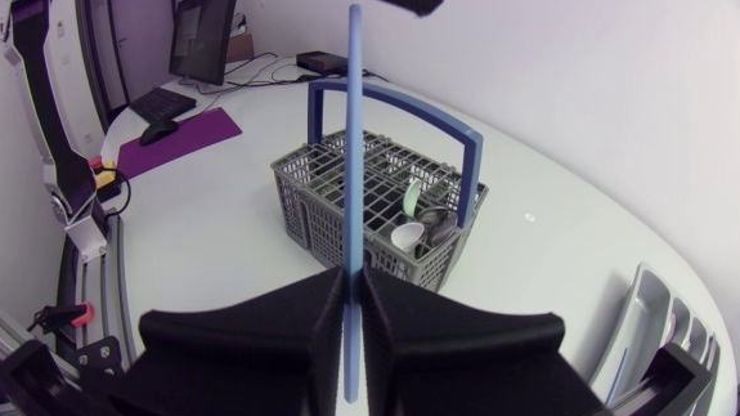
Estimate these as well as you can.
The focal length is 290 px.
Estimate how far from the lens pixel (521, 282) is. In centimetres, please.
35.8 centimetres.
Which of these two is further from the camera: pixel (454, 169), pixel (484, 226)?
Pixel (484, 226).
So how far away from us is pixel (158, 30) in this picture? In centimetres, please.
273.9 centimetres.
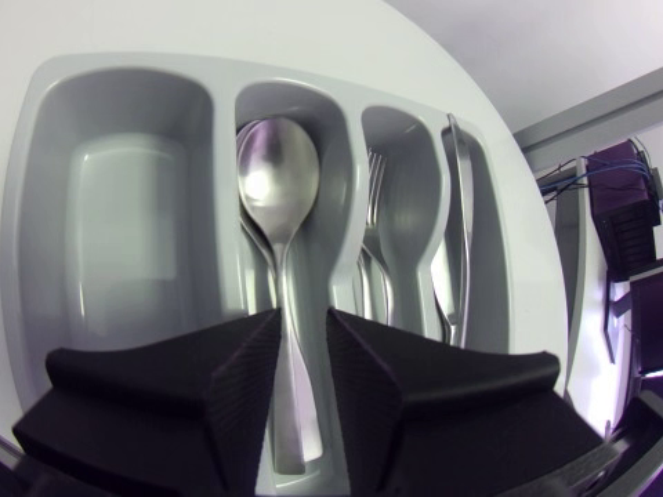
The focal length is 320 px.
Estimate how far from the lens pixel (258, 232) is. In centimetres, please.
15.5 centimetres.
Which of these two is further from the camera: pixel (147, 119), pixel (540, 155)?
Pixel (540, 155).
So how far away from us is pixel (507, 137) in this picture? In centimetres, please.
38.0 centimetres.
